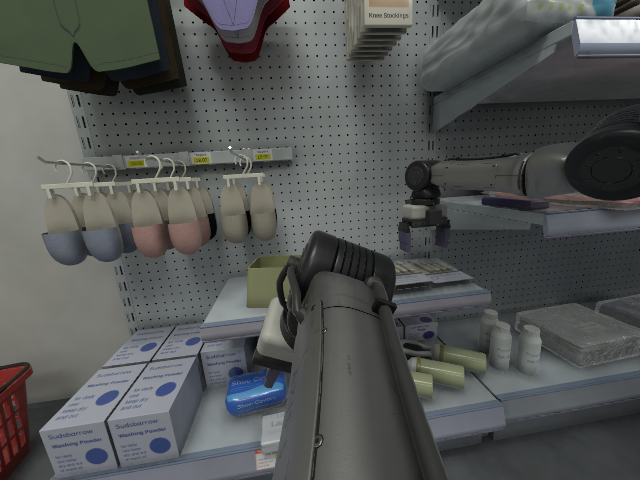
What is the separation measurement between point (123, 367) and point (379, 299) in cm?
75.7

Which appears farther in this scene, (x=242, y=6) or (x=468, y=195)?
(x=468, y=195)

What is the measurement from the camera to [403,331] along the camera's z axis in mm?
841

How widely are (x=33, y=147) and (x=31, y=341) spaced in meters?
0.608

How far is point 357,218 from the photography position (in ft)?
2.677

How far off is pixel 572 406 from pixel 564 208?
49.7 centimetres

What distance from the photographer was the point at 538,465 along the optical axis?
0.607m

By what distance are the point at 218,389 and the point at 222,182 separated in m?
0.564

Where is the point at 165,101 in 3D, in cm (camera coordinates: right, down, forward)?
(-40.2, -36.0, 67.9)

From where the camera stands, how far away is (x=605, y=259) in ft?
3.206

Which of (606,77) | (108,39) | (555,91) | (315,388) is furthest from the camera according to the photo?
(555,91)

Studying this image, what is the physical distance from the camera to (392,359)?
0.111 metres

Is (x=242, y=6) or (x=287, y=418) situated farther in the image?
(x=242, y=6)

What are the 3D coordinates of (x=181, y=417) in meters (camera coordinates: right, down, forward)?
(-0.291, 0.373, 0.548)

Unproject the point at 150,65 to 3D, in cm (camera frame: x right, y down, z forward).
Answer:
(-33.8, -34.8, 52.0)

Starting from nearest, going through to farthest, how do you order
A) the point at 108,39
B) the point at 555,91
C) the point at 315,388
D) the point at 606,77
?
the point at 315,388
the point at 108,39
the point at 606,77
the point at 555,91

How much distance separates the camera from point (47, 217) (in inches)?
20.29

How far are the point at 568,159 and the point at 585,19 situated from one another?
225mm

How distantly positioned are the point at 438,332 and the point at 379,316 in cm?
86.6

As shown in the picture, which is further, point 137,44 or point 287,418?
point 137,44

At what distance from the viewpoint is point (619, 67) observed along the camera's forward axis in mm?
549

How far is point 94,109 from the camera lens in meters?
0.662

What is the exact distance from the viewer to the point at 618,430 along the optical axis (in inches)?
26.52
